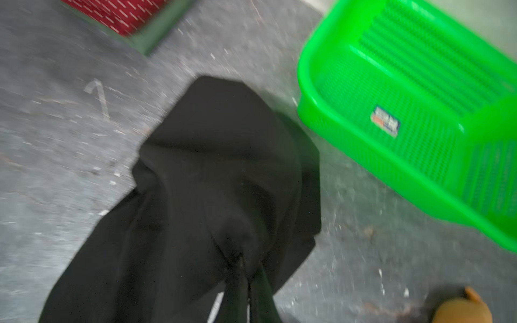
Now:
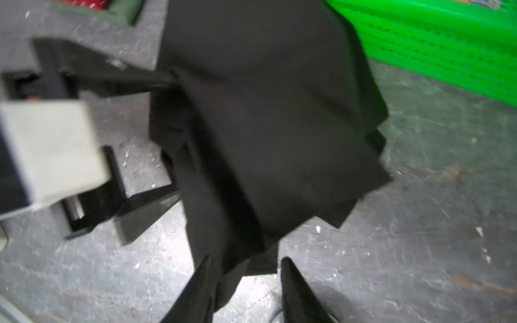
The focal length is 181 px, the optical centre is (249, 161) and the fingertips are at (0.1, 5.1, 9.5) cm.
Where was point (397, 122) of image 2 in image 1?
[342, 191]
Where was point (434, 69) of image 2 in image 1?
[364, 163]
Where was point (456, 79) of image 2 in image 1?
[374, 171]
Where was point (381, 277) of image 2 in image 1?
[323, 305]
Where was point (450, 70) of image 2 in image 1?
[372, 167]
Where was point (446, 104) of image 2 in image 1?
[369, 185]
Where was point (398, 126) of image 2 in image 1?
[342, 194]
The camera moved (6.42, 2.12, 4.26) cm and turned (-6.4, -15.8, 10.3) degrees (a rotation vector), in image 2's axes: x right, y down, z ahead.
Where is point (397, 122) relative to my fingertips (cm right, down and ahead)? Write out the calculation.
Same point in image 1: (342, 191)
Lens distortion: small, but non-square pixels can throw off triangulation
Depth by eye: about 20.3 cm
Right of the camera: about 16.7 cm
Down from the camera: about -4.1 cm
From the fingertips = (right, down, depth) - fingertips = (16.7, -4.1, 20.3) - (0.1, 5.1, 9.5) = (16.6, -9.2, 10.8) cm
Would the fingertips close on that exact spot? no
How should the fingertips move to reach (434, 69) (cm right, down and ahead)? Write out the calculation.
Same point in image 1: (364, 163)
Lens distortion: small, but non-square pixels can throw off triangulation
Depth by eye: about 18.1 cm
Right of the camera: about 18.6 cm
Down from the camera: about -8.6 cm
From the fingertips = (right, down, depth) - fingertips = (18.6, -8.6, 18.1) - (0.1, 5.1, 9.5) = (18.5, -13.7, 8.6) cm
Would the fingertips close on that exact spot? no
